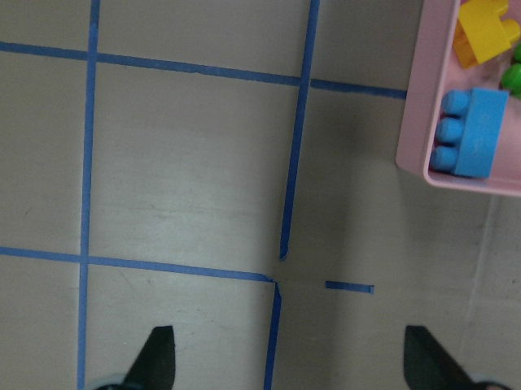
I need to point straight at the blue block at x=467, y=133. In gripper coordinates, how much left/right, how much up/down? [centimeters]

20.5 to the right; 9.7 up

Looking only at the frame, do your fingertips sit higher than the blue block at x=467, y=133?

no

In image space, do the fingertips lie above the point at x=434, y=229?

no

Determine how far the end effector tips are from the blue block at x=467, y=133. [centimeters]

34.2

